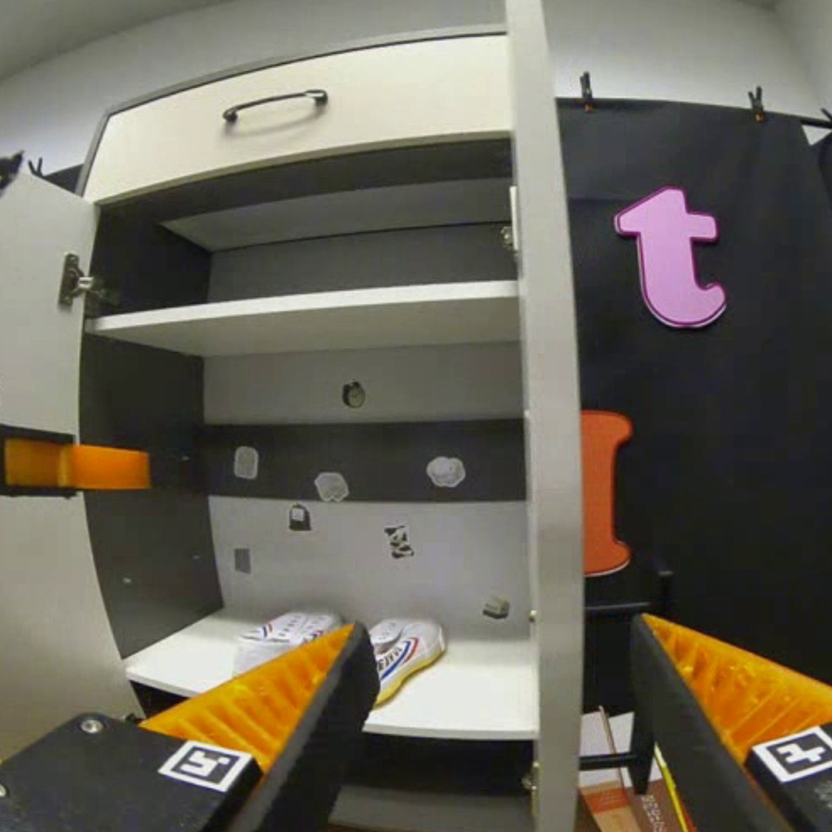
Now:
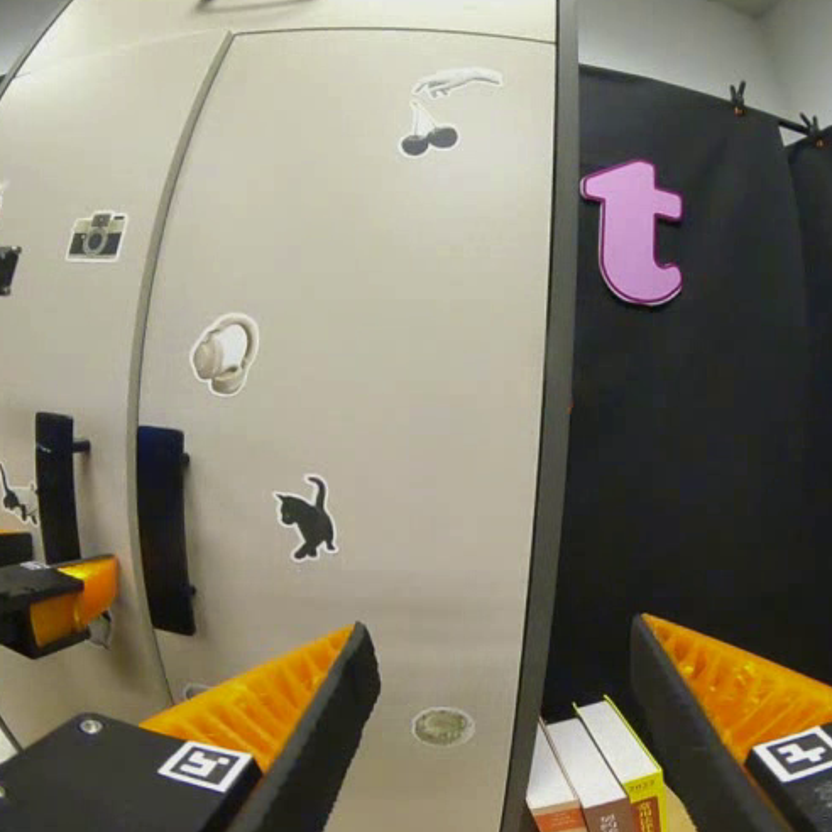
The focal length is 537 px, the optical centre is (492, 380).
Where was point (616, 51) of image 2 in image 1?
[634, 72]
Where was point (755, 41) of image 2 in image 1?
[772, 34]
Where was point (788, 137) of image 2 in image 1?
[815, 135]
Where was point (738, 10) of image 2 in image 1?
[748, 4]
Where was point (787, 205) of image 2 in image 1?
[822, 208]
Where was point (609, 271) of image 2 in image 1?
[652, 299]
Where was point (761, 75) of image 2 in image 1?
[785, 70]
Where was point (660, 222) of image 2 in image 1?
[696, 245]
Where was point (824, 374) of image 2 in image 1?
out of view
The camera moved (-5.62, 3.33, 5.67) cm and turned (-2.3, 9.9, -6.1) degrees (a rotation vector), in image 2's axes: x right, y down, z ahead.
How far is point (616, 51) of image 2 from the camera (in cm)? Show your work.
In image 1: (634, 72)
Lens distortion: too large to triangulate
Depth by eye ≈ 135.0 cm
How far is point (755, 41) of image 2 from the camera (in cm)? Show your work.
In image 1: (772, 34)
Lens distortion: too large to triangulate
Depth by eye ≈ 146.9 cm
